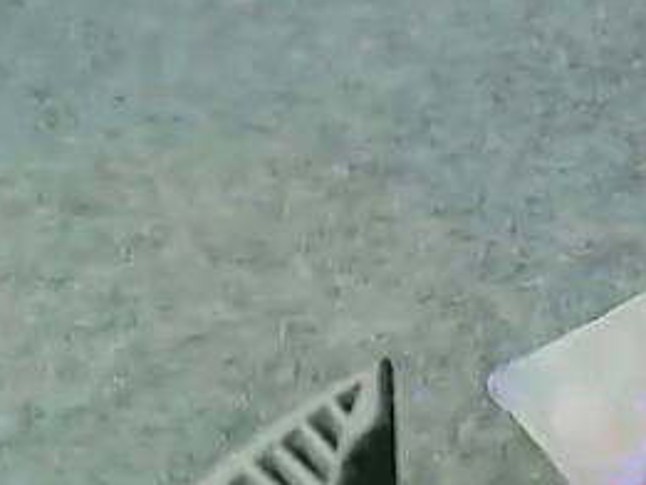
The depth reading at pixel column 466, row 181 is 454 mm.
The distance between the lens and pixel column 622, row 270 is 415 mm.
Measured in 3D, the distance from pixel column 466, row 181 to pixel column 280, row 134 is 84 mm.
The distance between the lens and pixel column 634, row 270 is 414 mm.
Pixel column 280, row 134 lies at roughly 482 mm from the camera.
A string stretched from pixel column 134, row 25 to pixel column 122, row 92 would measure 47 mm.
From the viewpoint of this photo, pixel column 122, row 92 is 508 mm away.
